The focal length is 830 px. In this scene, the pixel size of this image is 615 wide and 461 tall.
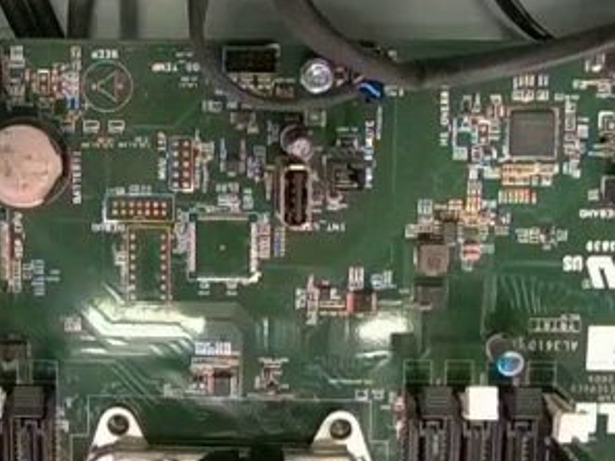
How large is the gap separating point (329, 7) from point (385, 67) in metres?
0.048

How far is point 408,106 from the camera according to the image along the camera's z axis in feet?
0.660

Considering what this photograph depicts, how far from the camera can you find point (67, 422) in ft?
0.685

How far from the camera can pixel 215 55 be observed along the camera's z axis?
193 millimetres

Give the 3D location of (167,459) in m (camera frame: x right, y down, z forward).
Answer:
(-0.035, 0.056, 0.206)

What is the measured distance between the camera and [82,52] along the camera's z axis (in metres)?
0.190

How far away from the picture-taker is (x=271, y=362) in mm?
211

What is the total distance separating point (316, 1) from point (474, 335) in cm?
9.2

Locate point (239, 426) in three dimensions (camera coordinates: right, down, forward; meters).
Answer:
(-0.018, 0.049, 0.213)

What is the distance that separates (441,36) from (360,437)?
0.336 feet

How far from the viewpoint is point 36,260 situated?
19.9cm

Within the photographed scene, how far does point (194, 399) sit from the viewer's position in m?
0.211

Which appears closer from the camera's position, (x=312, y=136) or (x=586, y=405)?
(x=312, y=136)

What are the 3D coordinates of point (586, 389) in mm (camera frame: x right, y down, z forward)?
(68, 38, 221)

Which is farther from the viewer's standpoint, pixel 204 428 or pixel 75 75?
pixel 204 428

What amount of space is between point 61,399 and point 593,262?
136 millimetres

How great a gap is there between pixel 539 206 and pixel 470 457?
64mm

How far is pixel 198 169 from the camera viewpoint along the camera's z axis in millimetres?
199

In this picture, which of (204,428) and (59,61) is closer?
(59,61)

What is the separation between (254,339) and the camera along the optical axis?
0.686 feet

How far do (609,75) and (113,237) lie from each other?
0.125 m
